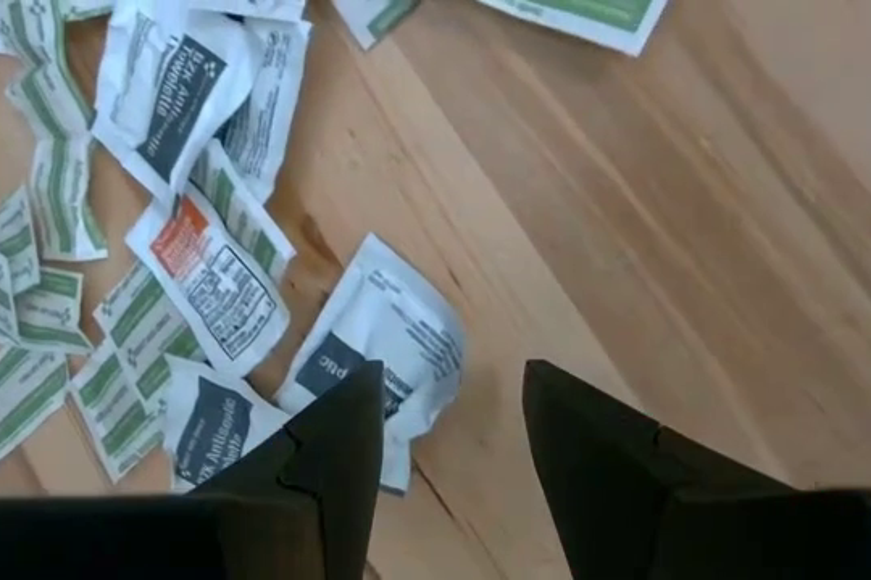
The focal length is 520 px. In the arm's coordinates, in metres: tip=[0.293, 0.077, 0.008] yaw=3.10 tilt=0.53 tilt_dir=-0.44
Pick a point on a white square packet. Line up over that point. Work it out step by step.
White square packet: at (379, 348)
Going straight down, the gripper lands at: (490, 356)
Gap right in the image ≈ -0.029 m
Gap up in the image ≈ -0.001 m
Image right, in the arm's axes = (cos(yaw), sin(yaw)) = (cos(3.10), sin(3.10)) = (-0.999, 0.042)
Image up, in the arm's axes = (-sin(yaw), cos(yaw)) = (-0.042, -0.999)
Move = gap right × image right + gap up × image up = -0.029 × (-0.999, 0.042) + (-0.001) × (-0.042, -0.999) = (0.029, 0.000) m
Target = tip + move = (0.293, 0.077) + (0.029, 0.000) = (0.322, 0.077) m
Distance to move = √(0.029² + 0.000²) = 0.029 m
Lined up already (within 0.02 m)? 0.029 ≥ 0.02, so no
